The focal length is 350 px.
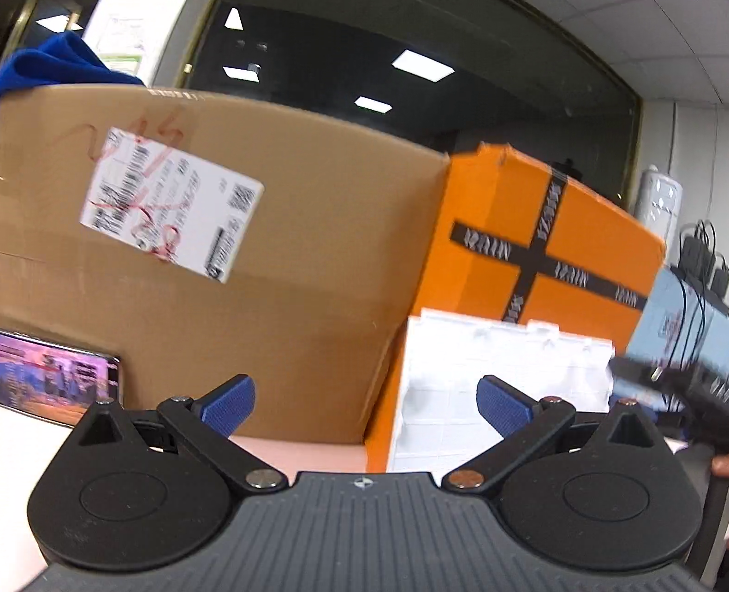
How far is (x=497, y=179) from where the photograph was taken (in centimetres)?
18.4

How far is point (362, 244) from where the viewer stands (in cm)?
25.4

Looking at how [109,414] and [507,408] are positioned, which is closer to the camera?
[109,414]

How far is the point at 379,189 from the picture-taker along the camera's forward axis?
0.245m

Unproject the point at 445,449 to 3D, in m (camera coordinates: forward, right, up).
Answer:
(0.180, 0.046, -0.087)

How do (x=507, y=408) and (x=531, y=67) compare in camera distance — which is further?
(x=531, y=67)

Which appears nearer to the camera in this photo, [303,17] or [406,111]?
[303,17]

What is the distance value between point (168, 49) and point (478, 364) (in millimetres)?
1721

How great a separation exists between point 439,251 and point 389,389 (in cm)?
12.7

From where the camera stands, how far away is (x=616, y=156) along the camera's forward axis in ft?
7.571

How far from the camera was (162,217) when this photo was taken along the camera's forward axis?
0.211 meters

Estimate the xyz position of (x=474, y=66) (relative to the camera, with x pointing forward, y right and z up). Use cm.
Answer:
(274.7, 108.9, 227.2)

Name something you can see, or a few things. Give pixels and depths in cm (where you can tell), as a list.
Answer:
- orange carton (548, 235): 20.1 cm
- phone (54, 381)
- large brown cardboard box (252, 254): 23.7 cm
- pinkish desk (299, 450): 30.7 cm
- white plastic organiser box (465, 387): 18.6 cm

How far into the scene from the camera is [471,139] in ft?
12.088

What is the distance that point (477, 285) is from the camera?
207 mm

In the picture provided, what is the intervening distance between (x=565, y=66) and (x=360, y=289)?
3.169 metres

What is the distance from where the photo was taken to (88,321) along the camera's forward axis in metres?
0.217

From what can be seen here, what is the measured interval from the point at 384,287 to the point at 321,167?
104mm
